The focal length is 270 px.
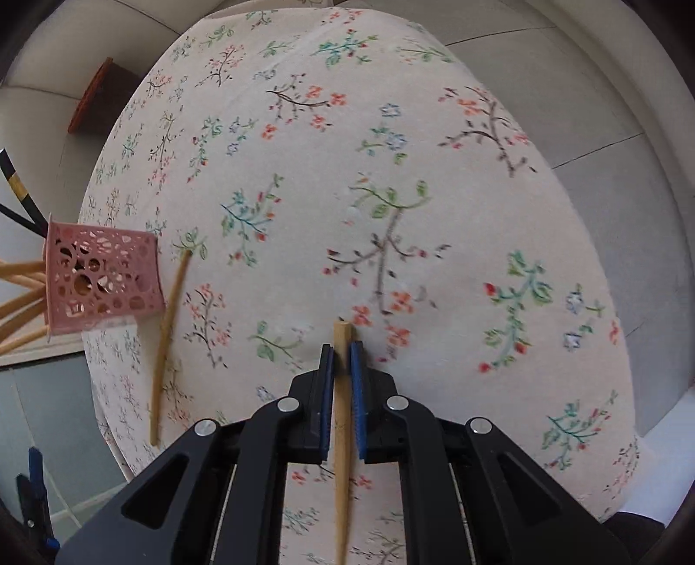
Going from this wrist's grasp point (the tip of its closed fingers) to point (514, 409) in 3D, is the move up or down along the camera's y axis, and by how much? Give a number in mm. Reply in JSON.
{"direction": "down", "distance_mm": 21}

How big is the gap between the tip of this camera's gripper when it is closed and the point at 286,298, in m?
0.043

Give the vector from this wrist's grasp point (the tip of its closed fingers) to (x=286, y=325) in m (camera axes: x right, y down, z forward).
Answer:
(-0.030, -0.017, 0.006)

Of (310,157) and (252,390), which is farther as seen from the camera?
(252,390)

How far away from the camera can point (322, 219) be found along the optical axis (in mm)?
126

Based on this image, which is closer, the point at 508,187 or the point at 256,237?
the point at 508,187

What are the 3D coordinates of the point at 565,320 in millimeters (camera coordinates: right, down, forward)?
(100, 15, 88)

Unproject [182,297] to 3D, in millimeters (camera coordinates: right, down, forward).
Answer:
(-113, 8, 164)

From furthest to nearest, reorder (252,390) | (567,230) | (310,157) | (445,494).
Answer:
(252,390)
(310,157)
(567,230)
(445,494)

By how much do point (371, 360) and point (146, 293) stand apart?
6.64 inches

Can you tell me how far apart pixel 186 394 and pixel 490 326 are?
0.210 metres

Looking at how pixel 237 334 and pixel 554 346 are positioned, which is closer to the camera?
pixel 554 346

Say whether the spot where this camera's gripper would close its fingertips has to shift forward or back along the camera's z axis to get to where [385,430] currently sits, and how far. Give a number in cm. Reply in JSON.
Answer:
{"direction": "back", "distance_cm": 5.8}

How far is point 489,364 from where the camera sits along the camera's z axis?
0.102 m

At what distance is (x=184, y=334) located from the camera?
0.167 m

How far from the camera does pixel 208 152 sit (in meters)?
0.153

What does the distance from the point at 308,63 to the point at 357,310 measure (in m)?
0.155

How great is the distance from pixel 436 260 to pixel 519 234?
4.0 cm

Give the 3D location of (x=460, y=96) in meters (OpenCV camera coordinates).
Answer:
(0.058, -0.094, 0.097)

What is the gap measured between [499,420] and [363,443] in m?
0.079

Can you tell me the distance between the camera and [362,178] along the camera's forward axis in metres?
0.118

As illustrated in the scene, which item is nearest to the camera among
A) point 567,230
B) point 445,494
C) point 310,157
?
point 445,494

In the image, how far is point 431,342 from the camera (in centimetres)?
11.2

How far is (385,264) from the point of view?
0.384 ft

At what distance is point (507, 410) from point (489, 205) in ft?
0.310

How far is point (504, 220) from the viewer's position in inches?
3.83

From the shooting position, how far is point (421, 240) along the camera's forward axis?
111 mm
